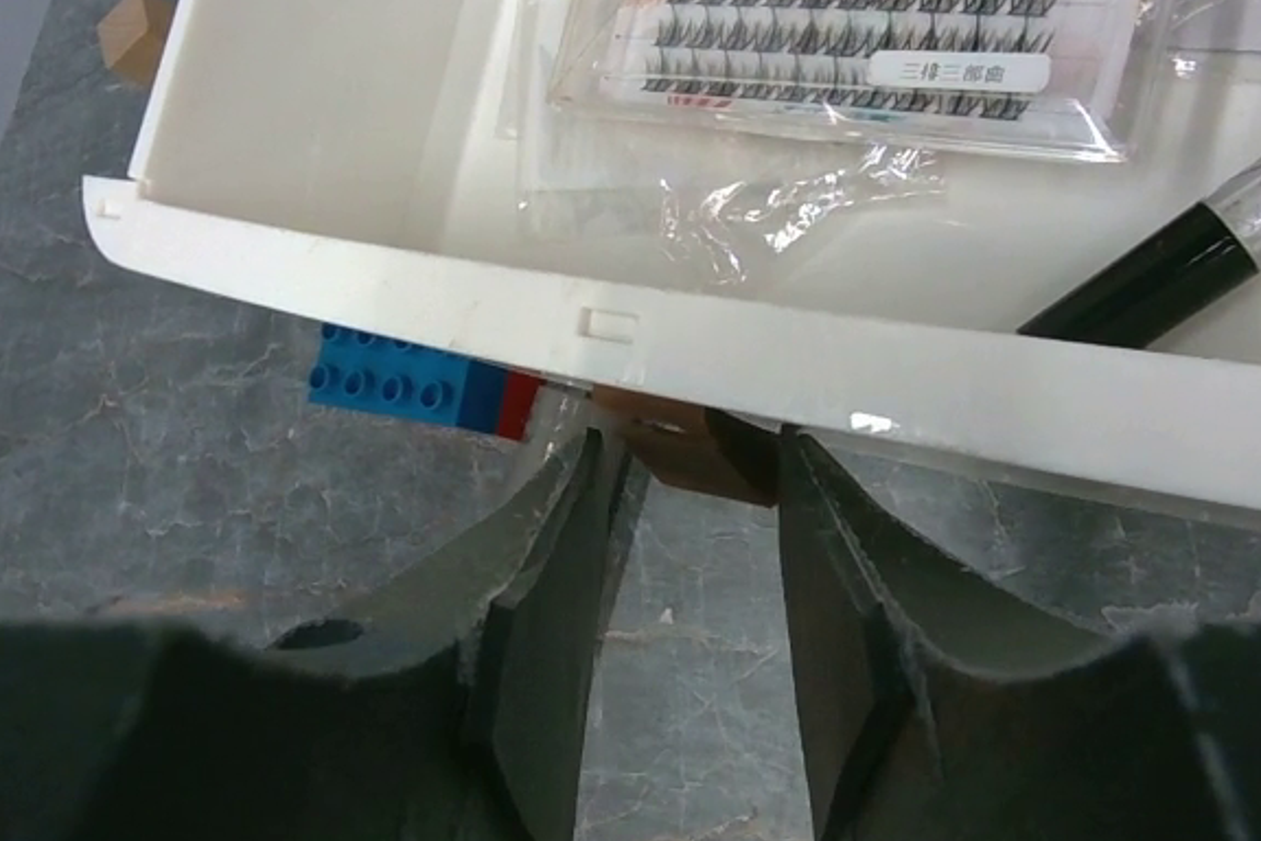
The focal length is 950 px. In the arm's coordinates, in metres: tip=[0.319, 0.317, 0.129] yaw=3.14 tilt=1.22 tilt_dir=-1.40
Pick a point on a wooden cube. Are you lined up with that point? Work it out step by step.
Wooden cube: at (134, 27)
Where the gripper would land if it went straight down: (690, 453)
Offset right in the picture ≈ -0.317 m
Offset up in the picture ≈ 0.231 m
Picture right, in the arm's axes = (cos(yaw), sin(yaw)) = (cos(3.14), sin(3.14)) = (-1.000, 0.002)
Picture up, in the arm's axes = (-sin(yaw), cos(yaw)) = (-0.002, -1.000)
Move = offset right * picture right + offset up * picture up = -0.317 * (-1.000, 0.002) + 0.231 * (-0.002, -1.000) = (0.317, -0.232) m
New position = tip + move = (0.319, 0.317) + (0.317, -0.232) = (0.636, 0.085) m
Length of the move = sqrt(0.317^2 + (-0.232)^2) = 0.393 m
Lined up (within 0.02 m)? 0.393 >= 0.02, so no
